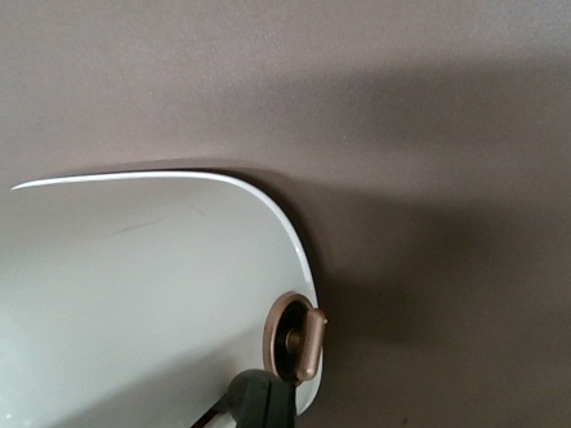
<question>Distance of the round toaster button at pixel column 299, row 340 from the lens?
(1) 94 centimeters
(2) 20 centimeters
(3) 44 centimeters
(4) 202 centimeters</question>
<answer>2</answer>
<question>Please compare point column 45, row 186 and the toaster wall at pixel column 84, row 330 and say which is nearer to the camera.
(1) the toaster wall at pixel column 84, row 330
(2) point column 45, row 186</question>
<answer>1</answer>
<question>Between point column 47, row 49 and point column 286, row 126, which is at greater depth?
(1) point column 286, row 126
(2) point column 47, row 49</question>
<answer>2</answer>
<question>So which is further, point column 12, row 417 or point column 378, row 137?
(1) point column 12, row 417
(2) point column 378, row 137</question>
<answer>2</answer>
<question>How far back from the lens is point column 405, row 254?
(1) 47 centimeters
(2) 22 centimeters</question>
<answer>2</answer>
<question>How far apart are the round toaster button at pixel column 299, row 340 and the toaster wall at pixel column 84, row 330 in real space, point to point?
(1) 9 centimeters
(2) 20 centimeters</question>
<answer>1</answer>
<question>Estimate depth: point column 538, row 333.
(1) 118 centimeters
(2) 20 centimeters
(3) 65 centimeters
(4) 36 centimeters</question>
<answer>2</answer>
